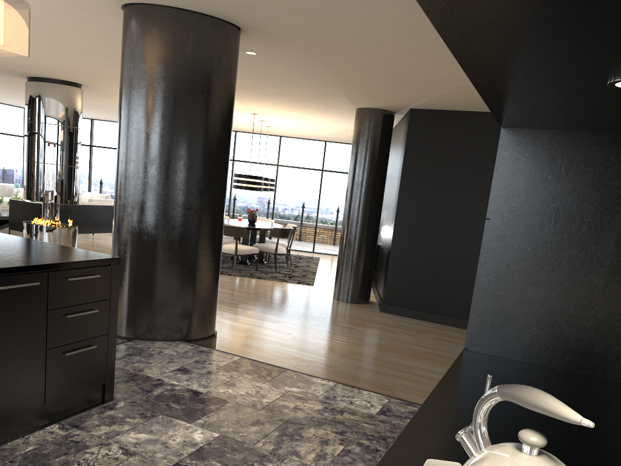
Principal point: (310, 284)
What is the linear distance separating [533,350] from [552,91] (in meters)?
0.98

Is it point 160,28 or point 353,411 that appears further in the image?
point 160,28

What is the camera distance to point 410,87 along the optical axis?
18.6ft

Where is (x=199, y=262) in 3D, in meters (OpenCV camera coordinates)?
(-0.90, -0.18, 4.35)

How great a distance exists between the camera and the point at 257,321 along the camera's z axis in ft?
20.2

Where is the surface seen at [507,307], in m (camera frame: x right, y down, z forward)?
(0.72, 0.09, 1.94)

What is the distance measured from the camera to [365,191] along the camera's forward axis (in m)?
7.49

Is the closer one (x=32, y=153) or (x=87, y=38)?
(x=87, y=38)

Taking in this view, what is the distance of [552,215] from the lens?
1.85 metres

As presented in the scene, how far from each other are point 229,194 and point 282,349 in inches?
344

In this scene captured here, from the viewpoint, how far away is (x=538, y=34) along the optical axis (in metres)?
0.87

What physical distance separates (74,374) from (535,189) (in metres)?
2.39

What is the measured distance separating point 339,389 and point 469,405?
7.57 ft

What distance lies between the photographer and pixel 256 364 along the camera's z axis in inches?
159

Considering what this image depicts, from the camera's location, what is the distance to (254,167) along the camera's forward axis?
517 inches

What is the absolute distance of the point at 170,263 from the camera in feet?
13.9

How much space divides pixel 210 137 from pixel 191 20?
32.7 inches

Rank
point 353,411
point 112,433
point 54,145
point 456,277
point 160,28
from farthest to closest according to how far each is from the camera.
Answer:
point 54,145 > point 456,277 > point 160,28 > point 353,411 > point 112,433

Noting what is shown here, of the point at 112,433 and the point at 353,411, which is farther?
the point at 353,411

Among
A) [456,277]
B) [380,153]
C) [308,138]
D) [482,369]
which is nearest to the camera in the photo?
[482,369]

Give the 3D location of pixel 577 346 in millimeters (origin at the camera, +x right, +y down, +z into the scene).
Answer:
(927, 217, 1858)

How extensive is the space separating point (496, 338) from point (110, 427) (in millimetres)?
1999

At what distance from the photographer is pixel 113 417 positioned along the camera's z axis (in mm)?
2923
